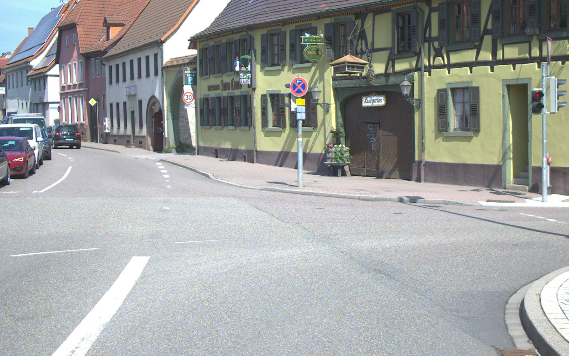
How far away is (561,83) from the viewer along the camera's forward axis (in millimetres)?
28801

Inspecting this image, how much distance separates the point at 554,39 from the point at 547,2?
1.07 m

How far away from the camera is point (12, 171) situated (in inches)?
1207

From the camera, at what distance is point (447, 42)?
107 feet

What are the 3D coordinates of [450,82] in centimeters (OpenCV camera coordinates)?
(546, -297, 3305)

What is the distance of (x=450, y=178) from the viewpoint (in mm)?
33252

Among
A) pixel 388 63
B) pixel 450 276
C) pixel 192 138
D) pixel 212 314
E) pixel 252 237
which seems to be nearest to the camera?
pixel 212 314

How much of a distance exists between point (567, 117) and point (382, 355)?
878 inches

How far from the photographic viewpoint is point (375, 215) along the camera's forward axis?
22.6 m

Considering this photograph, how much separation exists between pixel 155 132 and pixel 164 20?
814 centimetres

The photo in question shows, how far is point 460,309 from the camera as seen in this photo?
10.1 meters

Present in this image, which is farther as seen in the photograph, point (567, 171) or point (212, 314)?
point (567, 171)

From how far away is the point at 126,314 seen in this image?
972 centimetres

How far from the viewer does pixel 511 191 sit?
30095 millimetres

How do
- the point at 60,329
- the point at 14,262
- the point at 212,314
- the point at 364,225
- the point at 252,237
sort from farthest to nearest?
the point at 364,225 > the point at 252,237 > the point at 14,262 > the point at 212,314 > the point at 60,329

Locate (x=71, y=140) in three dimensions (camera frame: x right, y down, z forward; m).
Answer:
(-13.92, -2.20, 66.94)

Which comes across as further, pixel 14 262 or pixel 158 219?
pixel 158 219

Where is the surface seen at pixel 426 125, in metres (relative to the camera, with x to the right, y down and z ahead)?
(4.78, -1.62, 33.77)

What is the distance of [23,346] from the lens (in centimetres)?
822

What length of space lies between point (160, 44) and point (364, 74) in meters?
25.7

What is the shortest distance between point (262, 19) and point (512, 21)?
610 inches

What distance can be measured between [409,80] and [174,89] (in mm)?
24900

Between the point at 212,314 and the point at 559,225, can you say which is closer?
the point at 212,314
